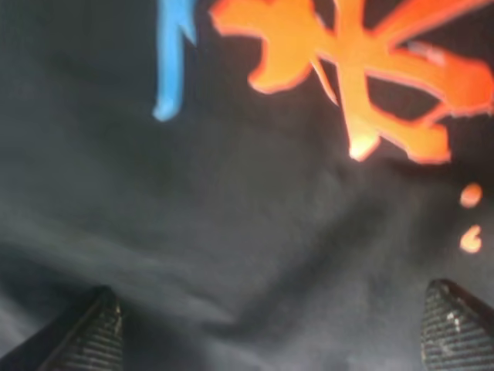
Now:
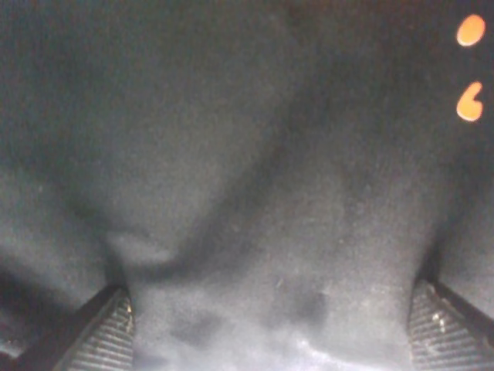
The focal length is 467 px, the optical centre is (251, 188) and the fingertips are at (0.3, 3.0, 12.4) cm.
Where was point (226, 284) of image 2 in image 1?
[274, 347]
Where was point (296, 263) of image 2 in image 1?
[329, 339]
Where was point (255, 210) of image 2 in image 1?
[301, 298]
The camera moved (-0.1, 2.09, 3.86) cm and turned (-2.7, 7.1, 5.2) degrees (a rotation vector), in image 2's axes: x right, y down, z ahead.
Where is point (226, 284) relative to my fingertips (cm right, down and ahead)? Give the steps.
Same point in image 1: (274, 347)
Lens distortion: small
With the camera's turn undone = (274, 347) rotated by (2.7, -7.1, -5.2) degrees = (229, 323)
Parallax in y = 323 - 284 = 39 px
Pixels from centre = 323 - 188 = 135 px
Depth = (focal length · move down - pixels from centre · move ahead) / parallax = (467 · 2.09 - 135 · 3.86) / 39 = (976.03 - 521.1) / 39 = 454.93 / 39 = 11.7 cm
Right of the camera = (x - centre x) · depth / focal length = (226 - 251) · 11.7 / 467 = -0.6 cm
Down from the camera = (y - centre y) · depth / focal length = (284 - 188) · 11.7 / 467 = 2.4 cm
Offset = (right, down, depth) - fingertips = (-0.6, 2.4, 11.7) - (0.3, 3.0, 12.4) = (-0.9, -0.6, -0.7) cm
Is that point where the fingertips would close? yes
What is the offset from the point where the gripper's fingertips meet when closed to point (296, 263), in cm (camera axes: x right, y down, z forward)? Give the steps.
Same point in image 1: (329, 339)
Lens distortion: small
With the camera's turn undone = (329, 339) rotated by (2.7, -7.1, -5.2) degrees = (282, 308)
Parallax in y = 308 - 263 = 45 px
Pixels from centre = 308 - 188 = 120 px
Depth = (focal length · move down - pixels from centre · move ahead) / parallax = (467 · 2.09 - 120 · 3.86) / 45 = (976.03 - 463.2) / 45 = 512.83 / 45 = 11.4 cm
Right of the camera = (x - centre x) · depth / focal length = (296 - 251) · 11.4 / 467 = 1.1 cm
Down from the camera = (y - centre y) · depth / focal length = (263 - 188) · 11.4 / 467 = 1.8 cm
Offset = (right, down, depth) - fingertips = (1.1, 1.8, 11.4) - (0.3, 3.0, 12.4) = (0.8, -1.2, -1.0) cm
Is that point where the fingertips would close? maybe
